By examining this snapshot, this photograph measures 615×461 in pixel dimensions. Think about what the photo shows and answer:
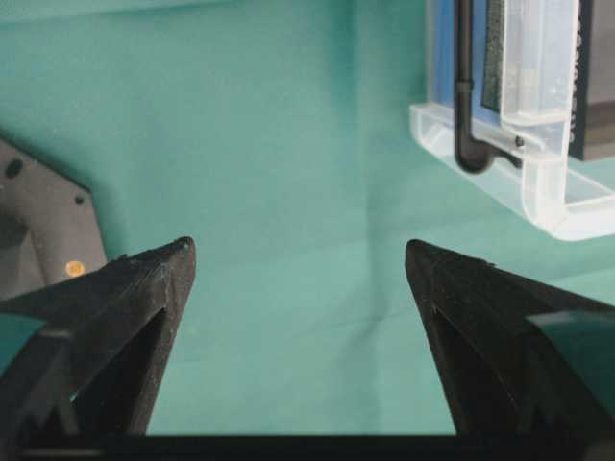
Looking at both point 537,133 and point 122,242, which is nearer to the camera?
point 537,133

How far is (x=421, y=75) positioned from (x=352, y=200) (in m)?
0.099

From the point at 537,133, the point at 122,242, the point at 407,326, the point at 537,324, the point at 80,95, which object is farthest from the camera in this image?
the point at 407,326

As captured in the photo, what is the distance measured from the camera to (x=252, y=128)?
407 mm

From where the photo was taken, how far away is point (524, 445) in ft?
0.294

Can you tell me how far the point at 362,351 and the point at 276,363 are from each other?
0.071 meters

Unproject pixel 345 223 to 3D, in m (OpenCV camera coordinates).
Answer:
(0.035, -0.002, 0.449)

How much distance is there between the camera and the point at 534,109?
0.858ft

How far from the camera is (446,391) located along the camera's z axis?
13.5cm

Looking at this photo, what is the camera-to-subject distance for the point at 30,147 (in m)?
0.380

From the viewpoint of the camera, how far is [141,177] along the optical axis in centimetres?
40.3

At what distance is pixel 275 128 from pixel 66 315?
319mm

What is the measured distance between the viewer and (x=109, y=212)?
406mm

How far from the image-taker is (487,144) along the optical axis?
320mm

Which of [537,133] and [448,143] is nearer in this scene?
[537,133]

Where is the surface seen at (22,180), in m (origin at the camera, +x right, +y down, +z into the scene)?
(-0.167, -0.028, 0.370)

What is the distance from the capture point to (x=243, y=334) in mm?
464

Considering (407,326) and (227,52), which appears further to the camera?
(407,326)

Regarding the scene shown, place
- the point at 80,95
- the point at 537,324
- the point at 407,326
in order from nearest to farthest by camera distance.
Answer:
the point at 537,324 → the point at 80,95 → the point at 407,326

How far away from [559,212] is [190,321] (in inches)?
10.73

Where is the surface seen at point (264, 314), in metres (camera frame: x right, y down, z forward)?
(-0.025, 0.067, 0.462)

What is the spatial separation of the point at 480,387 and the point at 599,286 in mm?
454

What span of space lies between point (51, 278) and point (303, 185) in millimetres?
177
